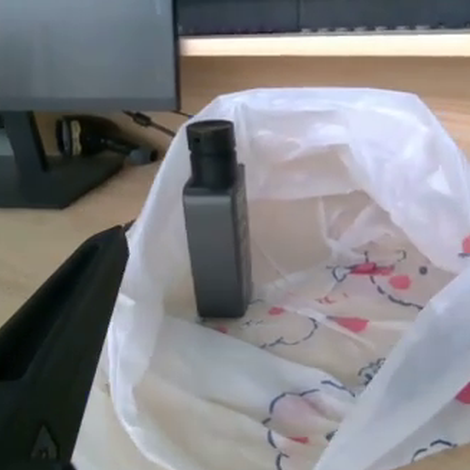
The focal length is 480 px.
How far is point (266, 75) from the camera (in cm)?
61.0
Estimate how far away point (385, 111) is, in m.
0.371
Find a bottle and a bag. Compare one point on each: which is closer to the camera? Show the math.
Bottle: pixel (214, 223), depth: about 31.4 cm
Bag: pixel (439, 187), depth: about 36.7 cm
Comparison: 31.4 < 36.7
Answer: bottle
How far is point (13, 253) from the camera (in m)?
0.473
